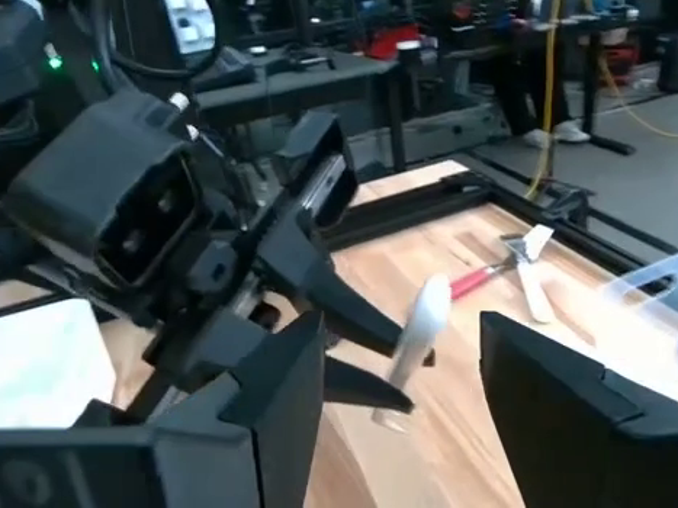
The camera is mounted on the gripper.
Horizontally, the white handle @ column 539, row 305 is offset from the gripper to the right.
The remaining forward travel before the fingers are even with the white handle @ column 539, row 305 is 31.1 cm.
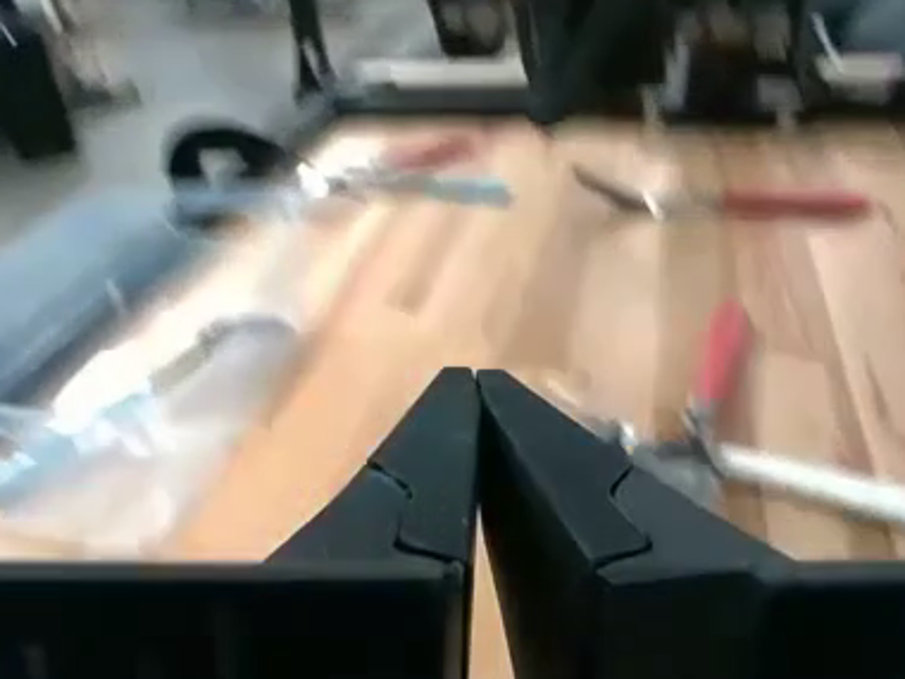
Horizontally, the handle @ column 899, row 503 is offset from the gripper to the right.
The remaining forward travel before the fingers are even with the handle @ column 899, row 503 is 14.9 cm.
